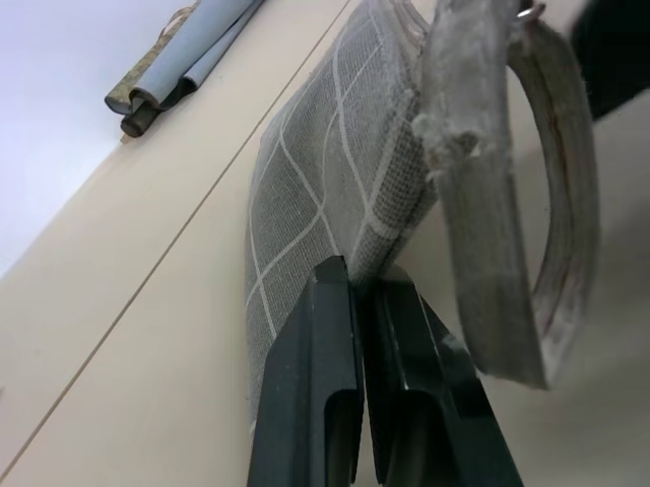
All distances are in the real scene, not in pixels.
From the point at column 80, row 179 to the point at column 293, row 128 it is 0.494 metres.
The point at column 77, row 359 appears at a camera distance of 0.254 metres.
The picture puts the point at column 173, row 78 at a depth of 0.467 metres.
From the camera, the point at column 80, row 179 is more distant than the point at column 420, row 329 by 0.462 metres.
